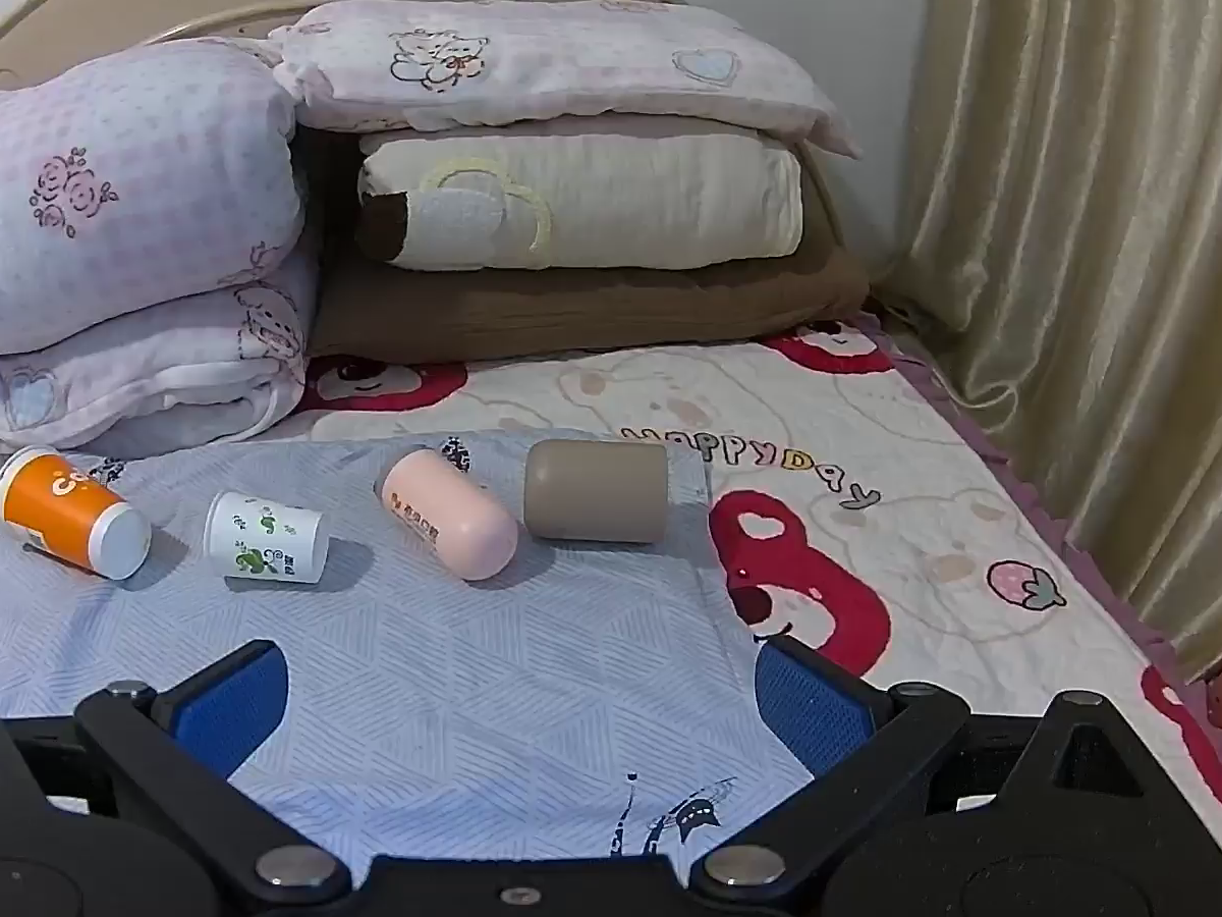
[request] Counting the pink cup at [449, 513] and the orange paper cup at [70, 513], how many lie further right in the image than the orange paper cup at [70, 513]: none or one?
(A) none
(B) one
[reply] B
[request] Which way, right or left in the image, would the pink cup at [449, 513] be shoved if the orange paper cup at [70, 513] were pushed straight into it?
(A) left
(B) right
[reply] B
